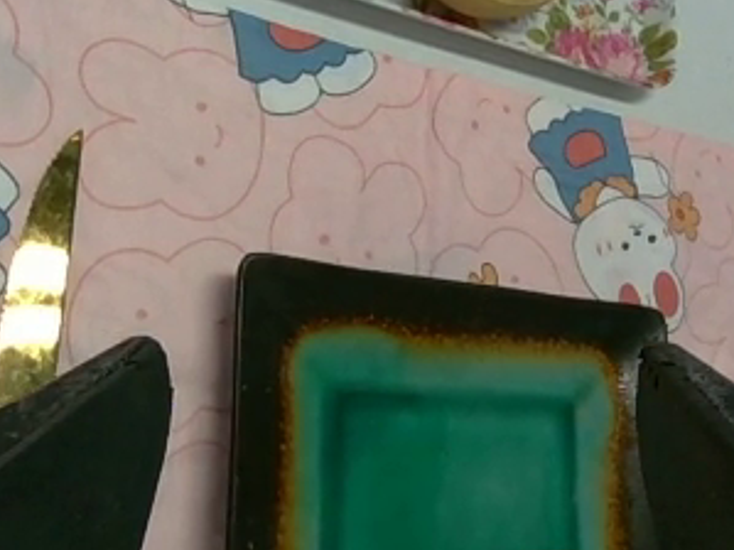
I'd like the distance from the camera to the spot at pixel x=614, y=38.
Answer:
~19.0 inches
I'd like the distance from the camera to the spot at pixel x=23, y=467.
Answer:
~4.0 inches
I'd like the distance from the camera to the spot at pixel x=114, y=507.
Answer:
~5.0 inches
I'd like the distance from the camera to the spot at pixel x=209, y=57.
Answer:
~14.3 inches
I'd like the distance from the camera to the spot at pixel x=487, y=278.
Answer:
~16.3 inches
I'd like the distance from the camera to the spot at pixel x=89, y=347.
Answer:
~12.7 inches
